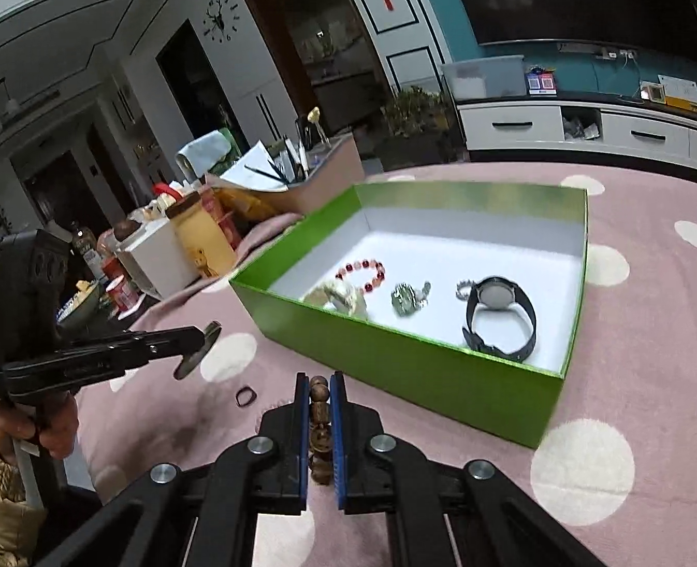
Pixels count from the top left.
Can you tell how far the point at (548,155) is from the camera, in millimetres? 1424 millimetres
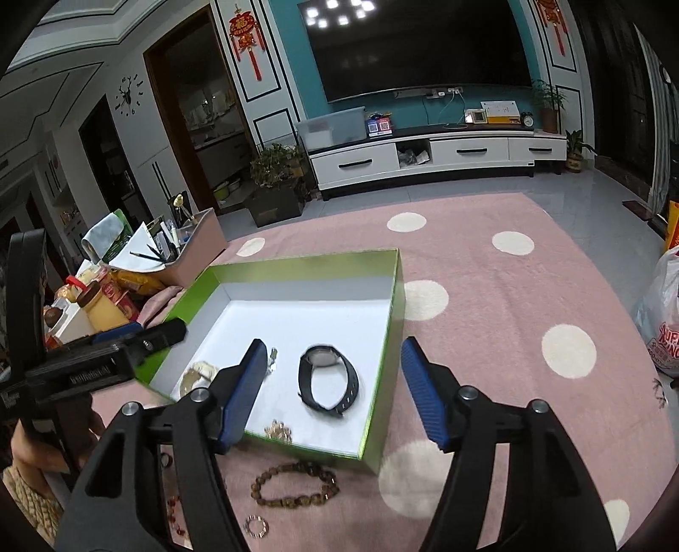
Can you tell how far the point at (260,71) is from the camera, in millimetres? 1532 millimetres
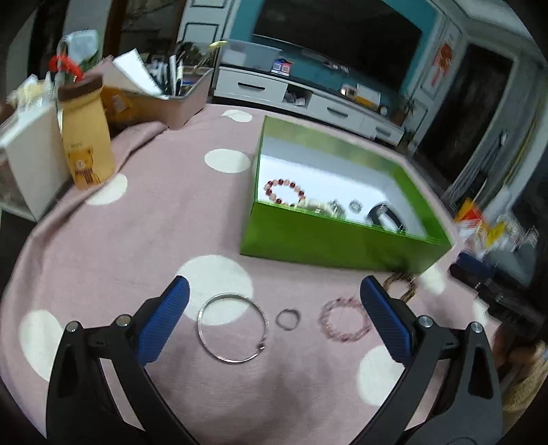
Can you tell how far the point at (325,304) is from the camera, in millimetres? 191 millimetres
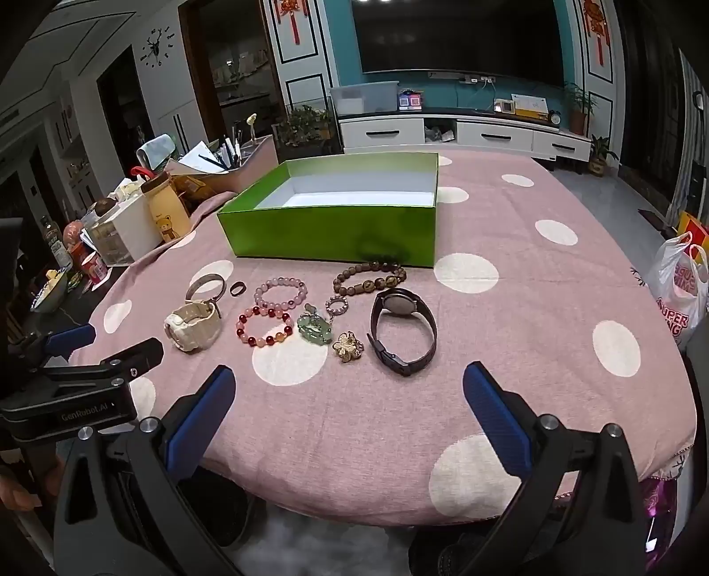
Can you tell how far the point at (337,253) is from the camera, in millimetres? 313 millimetres
